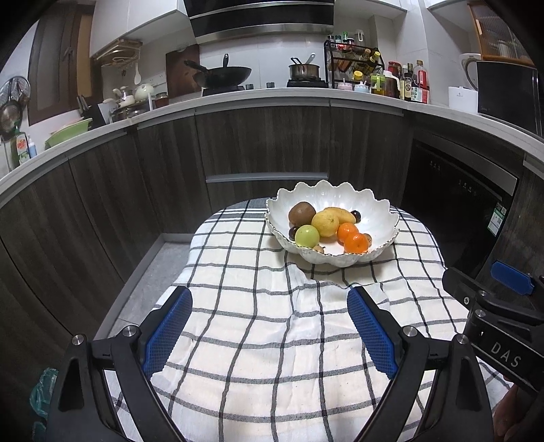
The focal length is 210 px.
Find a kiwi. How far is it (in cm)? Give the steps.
Location: (301, 215)
Edge pixels: (295, 226), (307, 202)
Size in the image = √((307 - 295)² + (226 - 202)²) = 27 px
True size ≈ 6.0 cm
Depth = focal length · true size / size in the image = 210 · 6.0 / 27 = 46.7 cm
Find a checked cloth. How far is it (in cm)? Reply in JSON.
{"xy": [269, 359], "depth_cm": 23.6}
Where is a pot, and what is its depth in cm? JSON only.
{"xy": [299, 71], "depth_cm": 83.6}
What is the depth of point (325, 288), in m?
0.32
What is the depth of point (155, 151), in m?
0.90
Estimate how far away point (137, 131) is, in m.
0.83
